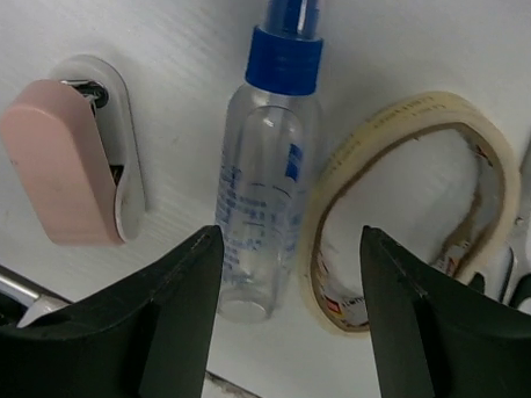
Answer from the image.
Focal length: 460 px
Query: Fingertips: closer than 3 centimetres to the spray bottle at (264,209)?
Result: yes
